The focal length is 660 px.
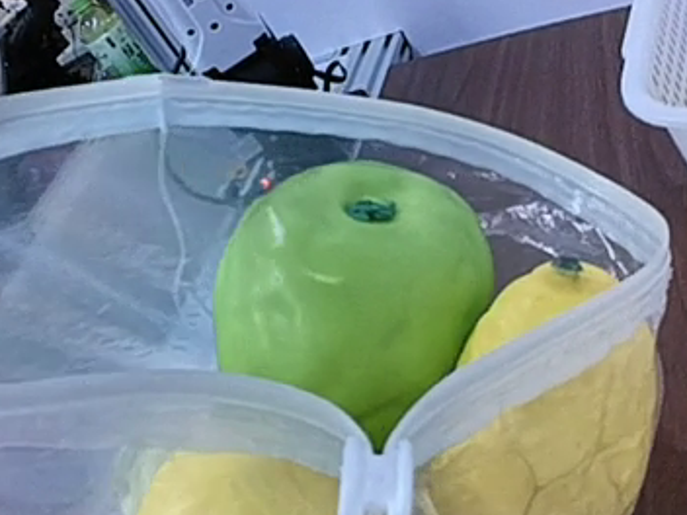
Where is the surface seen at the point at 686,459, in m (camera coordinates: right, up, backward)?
(0.168, -0.098, -0.285)

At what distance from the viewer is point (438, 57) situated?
0.65 meters

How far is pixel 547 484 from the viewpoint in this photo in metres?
0.12

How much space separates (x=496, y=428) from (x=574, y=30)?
21.51 inches

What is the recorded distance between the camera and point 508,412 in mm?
121

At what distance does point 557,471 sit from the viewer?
4.83 inches

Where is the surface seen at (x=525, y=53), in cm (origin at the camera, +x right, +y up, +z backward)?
(17.1, 18.9, -58.2)

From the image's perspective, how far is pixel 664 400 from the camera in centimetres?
31.1

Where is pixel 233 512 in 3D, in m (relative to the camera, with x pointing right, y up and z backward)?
(-0.019, -0.044, -0.108)

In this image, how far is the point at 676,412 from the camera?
30.3 cm

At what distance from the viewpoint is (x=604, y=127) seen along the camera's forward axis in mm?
467

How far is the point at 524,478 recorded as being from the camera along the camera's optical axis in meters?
0.12

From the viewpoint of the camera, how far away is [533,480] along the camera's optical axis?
12.1 cm
